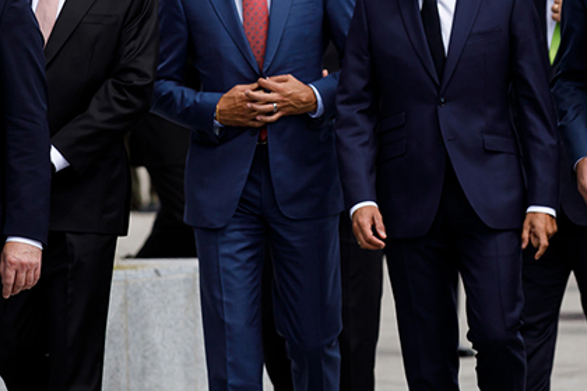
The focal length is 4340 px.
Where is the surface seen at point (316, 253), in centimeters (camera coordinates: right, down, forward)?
(8, 19, 1452)

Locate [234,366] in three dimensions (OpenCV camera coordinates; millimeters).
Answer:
(-195, 563, 14263)

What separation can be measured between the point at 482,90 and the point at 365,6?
19.9 inches

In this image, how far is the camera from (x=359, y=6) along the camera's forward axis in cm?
1420

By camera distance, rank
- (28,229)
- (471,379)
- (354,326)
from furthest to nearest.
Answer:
(471,379), (354,326), (28,229)

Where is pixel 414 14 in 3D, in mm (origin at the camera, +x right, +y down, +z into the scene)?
(393, -588, 14080)

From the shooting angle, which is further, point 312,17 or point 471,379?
point 471,379

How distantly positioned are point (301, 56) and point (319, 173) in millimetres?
398

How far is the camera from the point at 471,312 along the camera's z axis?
1403 cm

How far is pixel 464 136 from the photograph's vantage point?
13939 mm

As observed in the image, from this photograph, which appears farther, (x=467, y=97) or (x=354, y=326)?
(x=354, y=326)

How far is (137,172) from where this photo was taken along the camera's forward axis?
4571 centimetres

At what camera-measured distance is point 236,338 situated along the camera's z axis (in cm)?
1431

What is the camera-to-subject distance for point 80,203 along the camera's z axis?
14088 mm

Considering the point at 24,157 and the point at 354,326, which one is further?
the point at 354,326

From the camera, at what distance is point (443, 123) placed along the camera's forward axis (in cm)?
1395

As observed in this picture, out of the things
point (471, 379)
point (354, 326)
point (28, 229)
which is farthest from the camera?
point (471, 379)

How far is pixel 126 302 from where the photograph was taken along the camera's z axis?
18434 millimetres

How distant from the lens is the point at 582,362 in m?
22.6

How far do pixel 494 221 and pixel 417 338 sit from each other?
0.52 meters

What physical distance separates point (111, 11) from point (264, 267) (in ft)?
7.94

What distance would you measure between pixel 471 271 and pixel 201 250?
1026 mm

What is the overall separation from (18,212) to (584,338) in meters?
12.1
